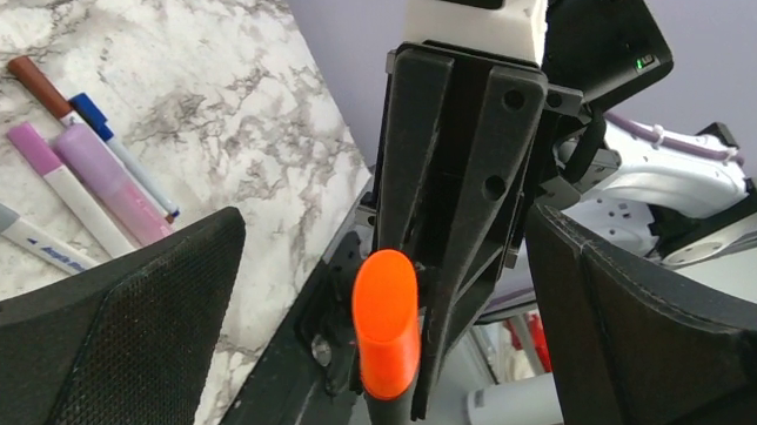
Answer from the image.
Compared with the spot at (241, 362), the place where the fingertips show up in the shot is higher.
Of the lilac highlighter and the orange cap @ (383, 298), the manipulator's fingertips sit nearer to the orange cap.
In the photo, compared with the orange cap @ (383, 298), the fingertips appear higher.
